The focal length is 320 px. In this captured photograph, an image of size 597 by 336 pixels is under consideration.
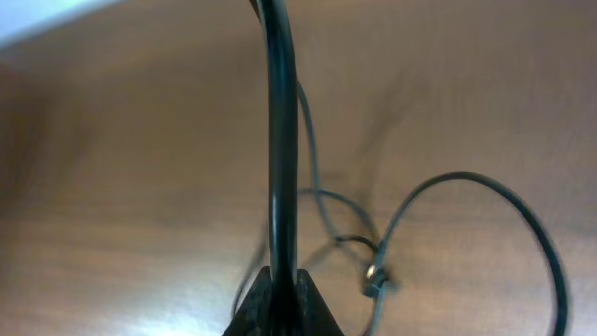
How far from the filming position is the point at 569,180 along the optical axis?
30.5 centimetres

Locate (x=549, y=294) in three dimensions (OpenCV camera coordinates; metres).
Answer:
(0.234, 0.118, 0.304)

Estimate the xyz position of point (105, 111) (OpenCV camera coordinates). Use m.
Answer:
(-0.360, -0.105, 0.589)

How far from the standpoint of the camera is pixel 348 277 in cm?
38.1

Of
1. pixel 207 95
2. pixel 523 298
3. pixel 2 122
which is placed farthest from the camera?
pixel 2 122

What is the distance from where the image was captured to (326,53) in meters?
0.417

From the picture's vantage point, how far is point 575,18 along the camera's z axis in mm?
314

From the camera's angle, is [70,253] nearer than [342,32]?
No

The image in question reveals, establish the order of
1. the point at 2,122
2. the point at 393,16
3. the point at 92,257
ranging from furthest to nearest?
the point at 2,122, the point at 92,257, the point at 393,16

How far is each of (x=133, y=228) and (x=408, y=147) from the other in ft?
1.484

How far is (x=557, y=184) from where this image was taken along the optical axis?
1.012 ft

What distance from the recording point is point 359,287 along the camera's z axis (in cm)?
37.4

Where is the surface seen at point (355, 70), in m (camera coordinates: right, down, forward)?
(0.069, -0.120, 0.399)

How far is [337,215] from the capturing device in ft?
1.287

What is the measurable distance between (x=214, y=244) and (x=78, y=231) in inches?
12.65

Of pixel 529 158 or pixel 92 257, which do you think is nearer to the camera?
pixel 529 158

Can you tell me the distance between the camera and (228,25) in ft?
1.591

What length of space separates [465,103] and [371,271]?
0.211 m

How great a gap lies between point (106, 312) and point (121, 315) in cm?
3.8

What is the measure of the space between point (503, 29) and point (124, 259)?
0.621m

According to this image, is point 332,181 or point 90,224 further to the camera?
point 90,224

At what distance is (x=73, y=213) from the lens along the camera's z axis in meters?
0.605

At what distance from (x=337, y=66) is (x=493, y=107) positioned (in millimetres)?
181
